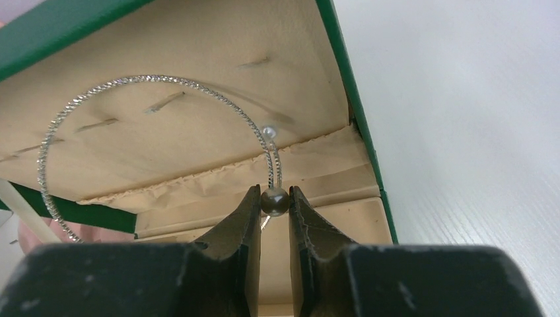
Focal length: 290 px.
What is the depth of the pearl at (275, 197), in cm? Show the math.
True size ≈ 1.3 cm
Edge pixels: (275, 187), (275, 216)
Apparent size = 216 - 187 = 29 px
Depth = focal length × true size / apparent size = 290 × 1.3 / 29 = 13.0 cm
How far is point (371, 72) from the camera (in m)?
0.264
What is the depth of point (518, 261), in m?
0.206
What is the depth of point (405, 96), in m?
0.251
